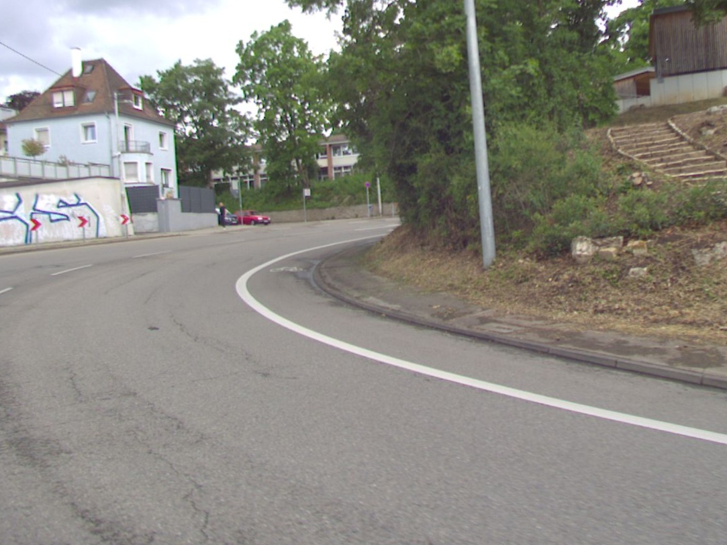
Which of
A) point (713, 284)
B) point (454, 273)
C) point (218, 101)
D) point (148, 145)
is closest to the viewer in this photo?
point (713, 284)

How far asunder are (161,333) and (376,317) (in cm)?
372

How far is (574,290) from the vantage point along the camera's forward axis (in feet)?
35.4

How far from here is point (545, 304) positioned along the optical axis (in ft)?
36.2

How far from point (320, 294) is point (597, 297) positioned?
7256 mm

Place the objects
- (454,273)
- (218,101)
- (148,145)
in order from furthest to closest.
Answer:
(218,101), (148,145), (454,273)

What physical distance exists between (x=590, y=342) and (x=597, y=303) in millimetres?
1493

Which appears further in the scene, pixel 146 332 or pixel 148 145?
pixel 148 145

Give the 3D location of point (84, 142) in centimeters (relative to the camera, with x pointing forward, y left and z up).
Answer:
(4985, 2032, 931)

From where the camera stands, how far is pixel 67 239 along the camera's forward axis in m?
36.7

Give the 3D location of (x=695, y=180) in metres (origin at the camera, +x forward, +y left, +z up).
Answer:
(13.38, -6.88, 1.85)

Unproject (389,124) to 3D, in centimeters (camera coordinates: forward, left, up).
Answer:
(1792, -70, 390)

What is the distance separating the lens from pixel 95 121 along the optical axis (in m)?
49.0

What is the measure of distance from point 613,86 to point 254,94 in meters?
48.3

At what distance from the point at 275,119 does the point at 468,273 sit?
2015 inches

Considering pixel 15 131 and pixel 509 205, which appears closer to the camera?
pixel 509 205

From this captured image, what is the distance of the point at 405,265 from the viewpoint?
55.1ft

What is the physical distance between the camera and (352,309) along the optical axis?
1338 cm

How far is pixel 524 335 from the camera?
980 cm

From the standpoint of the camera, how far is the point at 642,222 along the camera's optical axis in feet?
36.6

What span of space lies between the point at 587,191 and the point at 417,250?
5.56 metres

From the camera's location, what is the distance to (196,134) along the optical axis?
7305 cm
